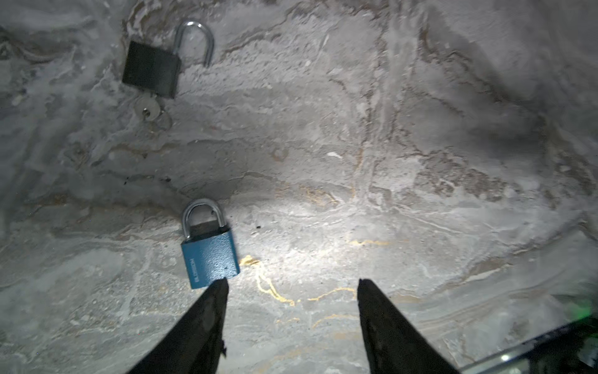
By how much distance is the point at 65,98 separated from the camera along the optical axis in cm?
14.6

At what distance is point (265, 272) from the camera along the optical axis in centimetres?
18.3

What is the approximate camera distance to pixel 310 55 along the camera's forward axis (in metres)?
0.18

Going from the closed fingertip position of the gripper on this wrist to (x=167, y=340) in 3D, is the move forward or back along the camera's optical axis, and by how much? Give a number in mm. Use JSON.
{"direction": "back", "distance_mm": 30}

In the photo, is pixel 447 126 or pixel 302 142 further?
pixel 447 126

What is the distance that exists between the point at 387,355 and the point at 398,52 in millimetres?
222

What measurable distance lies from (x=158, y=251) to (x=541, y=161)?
0.41m

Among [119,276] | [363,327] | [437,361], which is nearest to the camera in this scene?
[437,361]

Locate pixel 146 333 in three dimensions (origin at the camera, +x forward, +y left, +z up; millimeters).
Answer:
(164, 116, -117)

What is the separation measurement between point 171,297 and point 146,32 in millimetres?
191

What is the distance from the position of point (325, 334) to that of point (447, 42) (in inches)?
11.65

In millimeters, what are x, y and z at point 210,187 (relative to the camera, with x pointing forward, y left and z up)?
(170, 68, -9)

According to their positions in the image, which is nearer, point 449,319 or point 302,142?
point 302,142

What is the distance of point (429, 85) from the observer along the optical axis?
0.21 meters

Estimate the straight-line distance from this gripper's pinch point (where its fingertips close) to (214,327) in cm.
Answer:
3.3

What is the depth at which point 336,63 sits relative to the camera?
188 mm

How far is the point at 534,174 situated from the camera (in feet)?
0.81

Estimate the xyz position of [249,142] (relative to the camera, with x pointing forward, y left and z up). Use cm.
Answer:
(17.5, 3.7, 2.5)

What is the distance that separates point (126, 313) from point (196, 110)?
0.16 metres

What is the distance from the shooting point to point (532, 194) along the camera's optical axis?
0.25m

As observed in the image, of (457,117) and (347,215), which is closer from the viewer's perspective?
(347,215)

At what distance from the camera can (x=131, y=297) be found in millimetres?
161

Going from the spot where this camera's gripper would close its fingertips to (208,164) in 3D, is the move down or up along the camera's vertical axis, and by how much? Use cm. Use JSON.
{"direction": "up", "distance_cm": 5.9}

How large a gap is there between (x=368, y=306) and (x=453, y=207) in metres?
0.20

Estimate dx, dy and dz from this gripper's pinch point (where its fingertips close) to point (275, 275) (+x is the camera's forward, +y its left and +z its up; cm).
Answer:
(9.1, 1.6, -3.2)

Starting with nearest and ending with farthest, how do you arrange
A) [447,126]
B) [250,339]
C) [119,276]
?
[119,276] → [250,339] → [447,126]

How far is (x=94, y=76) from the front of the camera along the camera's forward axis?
0.490 ft
